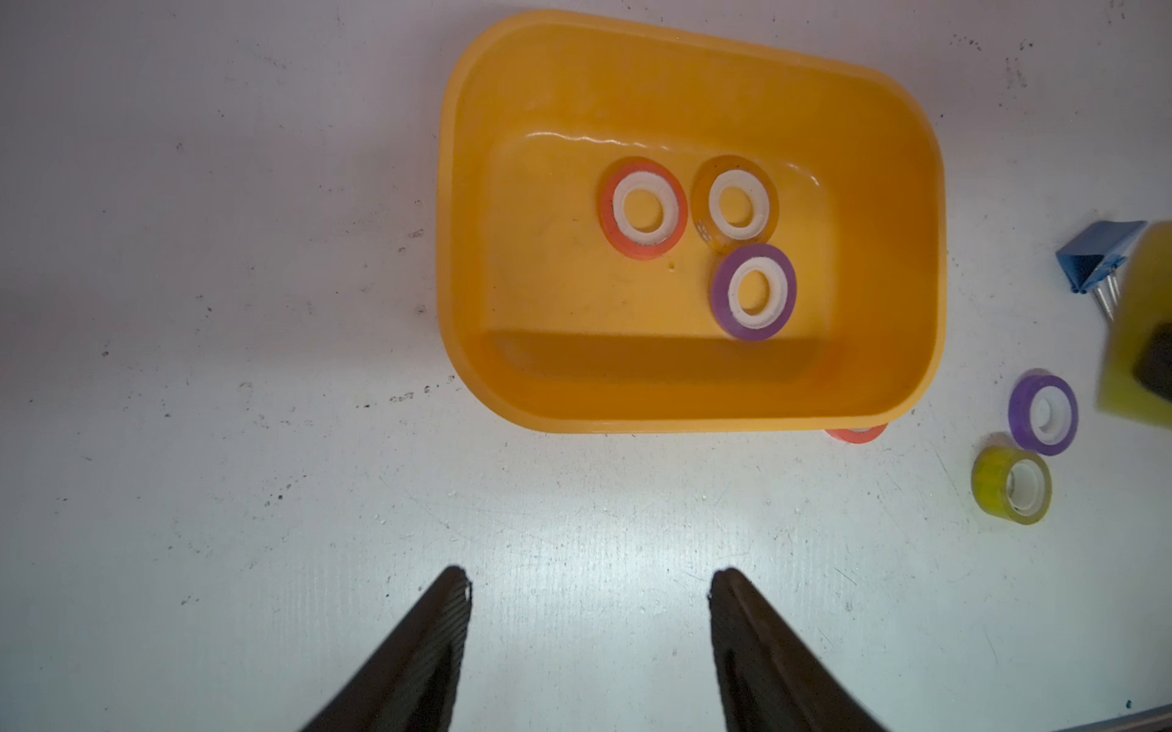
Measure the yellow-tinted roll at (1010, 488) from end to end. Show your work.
Physical span ~ 4.4 cm
Endpoints: (1006, 518), (1017, 450)
Apparent span = sqrt((1017 - 1006)**2 + (518 - 450)**2) = 69 px
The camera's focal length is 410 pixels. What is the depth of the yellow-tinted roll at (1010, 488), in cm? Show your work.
Distance from the camera = focal length * physical span / apparent span = 410 * 4.4 / 69 = 26.1 cm
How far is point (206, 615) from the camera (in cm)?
19.7
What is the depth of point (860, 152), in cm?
23.5
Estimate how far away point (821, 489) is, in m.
0.265
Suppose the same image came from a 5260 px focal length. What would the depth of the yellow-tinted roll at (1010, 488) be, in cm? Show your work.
Distance from the camera = focal length * physical span / apparent span = 5260 * 4.4 / 69 = 335.4 cm
